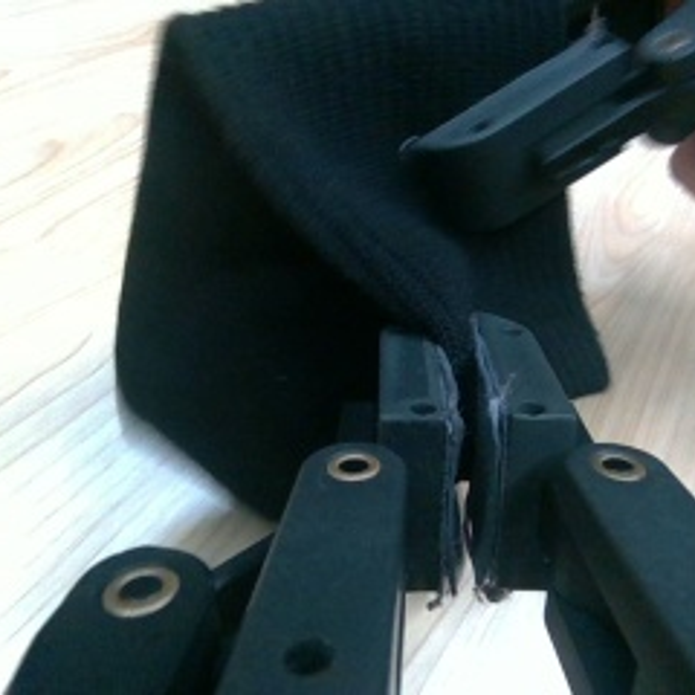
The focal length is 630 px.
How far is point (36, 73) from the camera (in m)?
0.303
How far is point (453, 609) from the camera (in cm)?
16.7
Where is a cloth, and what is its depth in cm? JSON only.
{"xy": [293, 253], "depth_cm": 12.4}
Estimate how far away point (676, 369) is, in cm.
25.6
